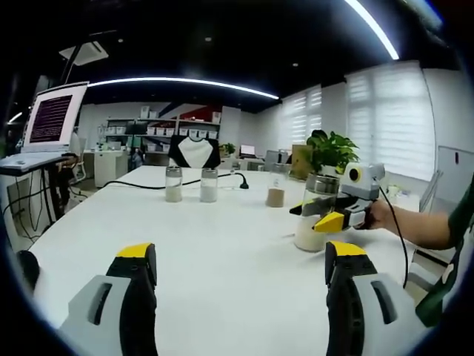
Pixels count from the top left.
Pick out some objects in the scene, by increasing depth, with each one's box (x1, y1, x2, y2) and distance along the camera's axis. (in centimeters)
1. green potted plant: [305, 131, 359, 176], 84.7 cm
2. brown cardboard box: [290, 145, 313, 180], 99.9 cm
3. white window blind: [278, 86, 321, 149], 334.9 cm
4. white storage bin: [116, 127, 126, 135], 370.4 cm
5. white storage bin: [156, 128, 165, 136], 431.7 cm

